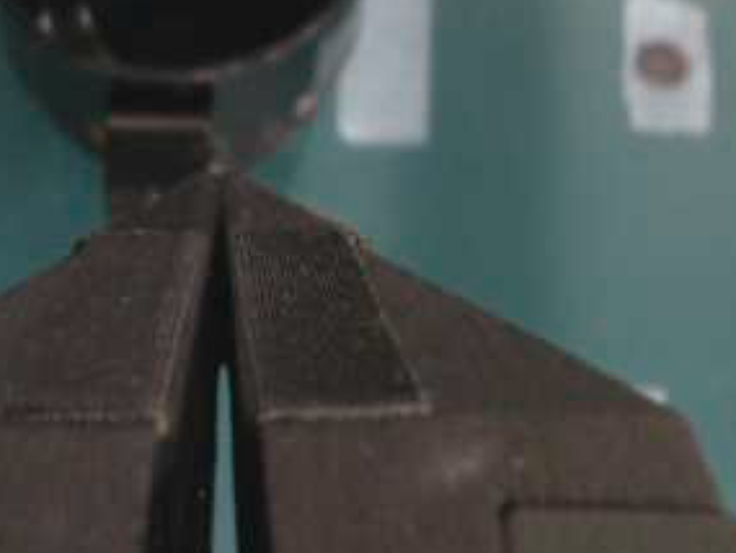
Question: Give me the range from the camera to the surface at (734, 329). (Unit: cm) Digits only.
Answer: 32.8

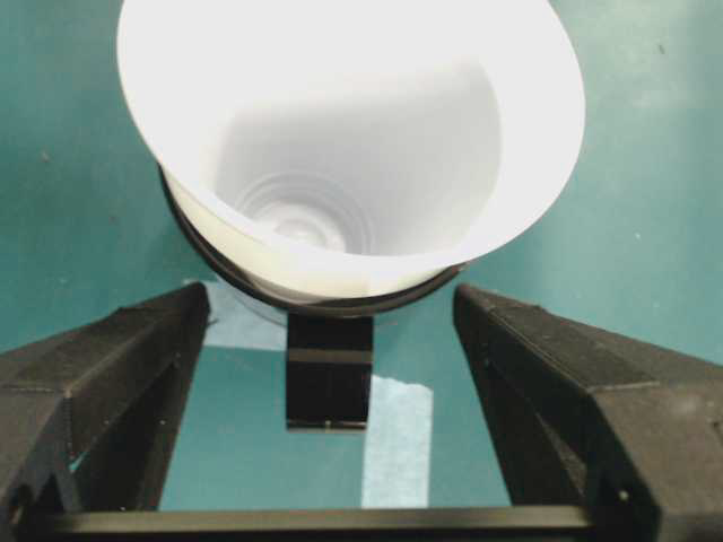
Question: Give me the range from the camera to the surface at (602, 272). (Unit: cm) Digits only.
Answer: 20.8

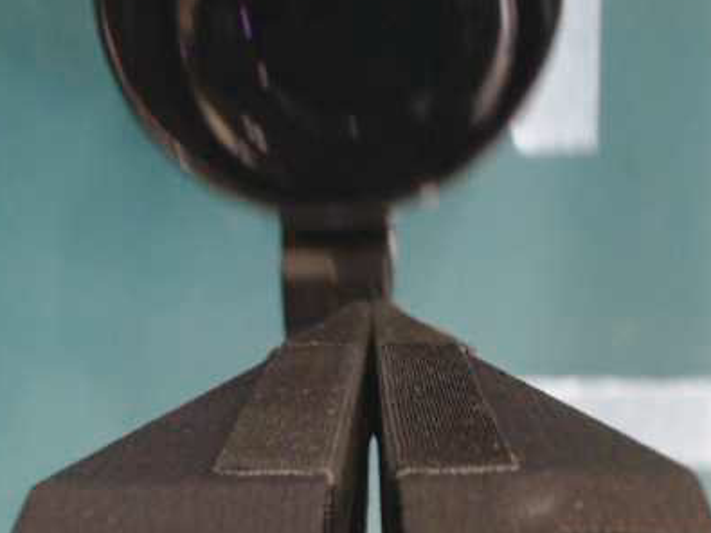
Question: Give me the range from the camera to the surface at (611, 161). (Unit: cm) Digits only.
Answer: 23.7

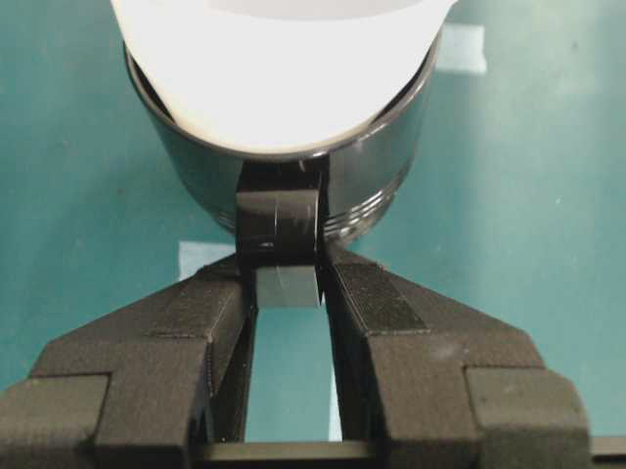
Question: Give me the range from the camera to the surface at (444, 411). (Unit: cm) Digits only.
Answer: 7.5

